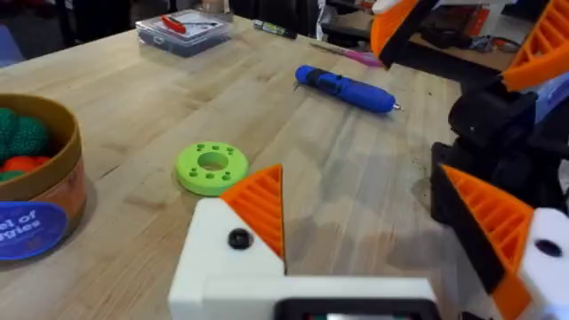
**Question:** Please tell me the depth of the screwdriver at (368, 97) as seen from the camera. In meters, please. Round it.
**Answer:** About 0.61 m

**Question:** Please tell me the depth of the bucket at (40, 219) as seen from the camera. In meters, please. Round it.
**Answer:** About 0.26 m

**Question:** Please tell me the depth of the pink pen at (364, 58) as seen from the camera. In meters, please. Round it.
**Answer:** About 0.85 m

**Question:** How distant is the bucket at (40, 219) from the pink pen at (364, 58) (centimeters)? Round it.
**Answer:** About 79 cm

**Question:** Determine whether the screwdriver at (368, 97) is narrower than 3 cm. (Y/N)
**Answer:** N

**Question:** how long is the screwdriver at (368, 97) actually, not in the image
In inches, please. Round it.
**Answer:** About 9 in

